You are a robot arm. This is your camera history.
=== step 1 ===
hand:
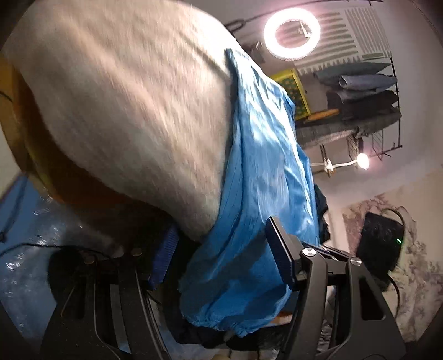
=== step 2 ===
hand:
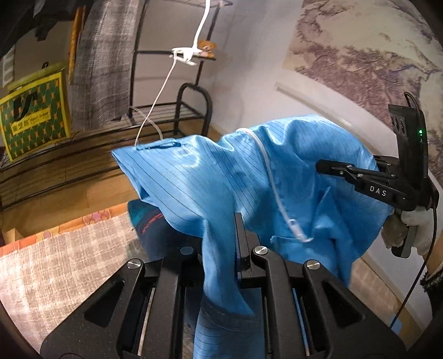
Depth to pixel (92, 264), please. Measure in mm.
163 millimetres, roughly.
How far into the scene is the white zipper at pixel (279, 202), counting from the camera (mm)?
Close to 167 millimetres.
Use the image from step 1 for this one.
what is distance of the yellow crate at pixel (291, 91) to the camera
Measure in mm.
Maybe 1006 millimetres.
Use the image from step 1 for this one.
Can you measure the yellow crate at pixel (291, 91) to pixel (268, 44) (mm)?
Close to 548 millimetres.
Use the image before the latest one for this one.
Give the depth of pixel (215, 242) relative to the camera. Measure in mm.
112 millimetres or so.
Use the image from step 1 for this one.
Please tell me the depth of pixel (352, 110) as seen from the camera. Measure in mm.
Roughly 824 millimetres from the viewpoint.
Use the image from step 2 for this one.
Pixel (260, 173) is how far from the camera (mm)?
About 159 millimetres from the camera.
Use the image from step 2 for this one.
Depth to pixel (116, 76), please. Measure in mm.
Pixel (116, 76) sits about 412 millimetres away.
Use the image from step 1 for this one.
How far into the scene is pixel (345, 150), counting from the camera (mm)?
Somewhere near 1398 millimetres.
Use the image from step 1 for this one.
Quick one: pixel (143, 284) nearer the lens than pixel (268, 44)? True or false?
true
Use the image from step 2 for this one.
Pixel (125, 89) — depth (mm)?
Looks like 491 millimetres.
